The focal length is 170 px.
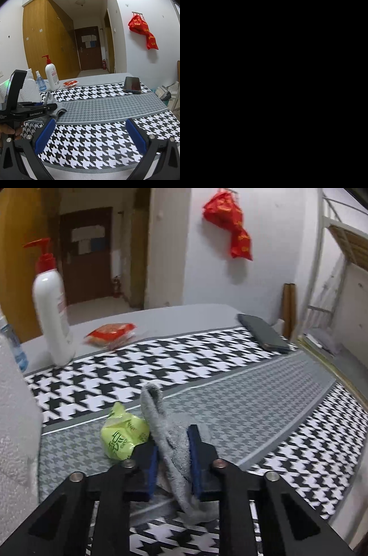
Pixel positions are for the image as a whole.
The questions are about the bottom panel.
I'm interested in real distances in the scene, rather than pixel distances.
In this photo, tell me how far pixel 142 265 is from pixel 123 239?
86.4 centimetres

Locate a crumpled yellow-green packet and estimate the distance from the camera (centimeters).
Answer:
(124, 437), 10.8 centimeters

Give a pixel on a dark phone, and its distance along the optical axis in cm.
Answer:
(264,333), 35.3 cm

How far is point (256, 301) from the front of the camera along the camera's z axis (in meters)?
1.614

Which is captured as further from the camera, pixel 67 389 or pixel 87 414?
pixel 67 389

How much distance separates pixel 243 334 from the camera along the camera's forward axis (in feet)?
1.167

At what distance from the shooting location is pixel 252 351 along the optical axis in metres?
0.303

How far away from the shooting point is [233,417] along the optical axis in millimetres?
182

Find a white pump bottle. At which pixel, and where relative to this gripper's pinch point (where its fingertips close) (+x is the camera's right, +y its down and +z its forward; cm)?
(52, 312), offset (-16.3, -12.7, 4.5)

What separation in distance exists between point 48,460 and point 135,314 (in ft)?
1.158

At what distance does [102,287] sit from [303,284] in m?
3.525

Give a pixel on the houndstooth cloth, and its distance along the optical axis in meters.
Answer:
(229, 364), 0.262 meters

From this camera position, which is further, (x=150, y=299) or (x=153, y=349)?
(x=150, y=299)

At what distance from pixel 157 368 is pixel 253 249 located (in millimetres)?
1625

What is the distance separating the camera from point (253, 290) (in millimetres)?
1507

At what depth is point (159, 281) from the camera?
1.523 metres

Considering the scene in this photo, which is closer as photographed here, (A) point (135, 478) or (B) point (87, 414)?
(A) point (135, 478)

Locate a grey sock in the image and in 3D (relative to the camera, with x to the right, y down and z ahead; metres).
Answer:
[169, 443], at (-0.008, 0.041, 0.095)

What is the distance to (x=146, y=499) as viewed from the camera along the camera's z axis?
6.0cm

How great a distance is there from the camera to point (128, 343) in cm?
28.0

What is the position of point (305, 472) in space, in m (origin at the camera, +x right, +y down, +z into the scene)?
(0.133, 0.102, 0.129)

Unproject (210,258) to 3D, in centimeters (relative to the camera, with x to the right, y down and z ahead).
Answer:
(21.5, -87.2, 111.9)

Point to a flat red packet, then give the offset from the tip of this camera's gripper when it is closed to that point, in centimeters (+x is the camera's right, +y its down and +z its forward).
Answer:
[111,333], offset (-10.9, -11.0, 13.6)
